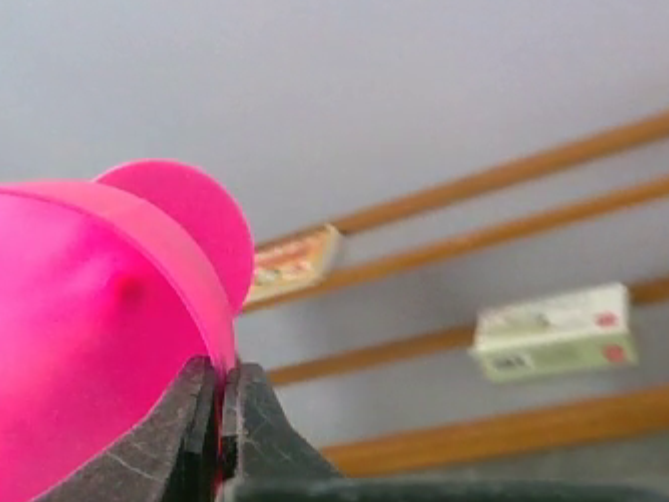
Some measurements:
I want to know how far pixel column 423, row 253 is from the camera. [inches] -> Maybe 21.9 inches.
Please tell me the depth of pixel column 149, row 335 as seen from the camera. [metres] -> 0.170 metres, roughly.
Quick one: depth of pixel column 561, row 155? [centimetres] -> Depth: 59.6 centimetres.
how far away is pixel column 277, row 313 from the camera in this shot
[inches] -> Its depth is about 33.5 inches.
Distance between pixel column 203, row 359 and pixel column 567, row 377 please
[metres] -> Estimated: 0.514 metres.
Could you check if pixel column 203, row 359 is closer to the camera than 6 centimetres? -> No.
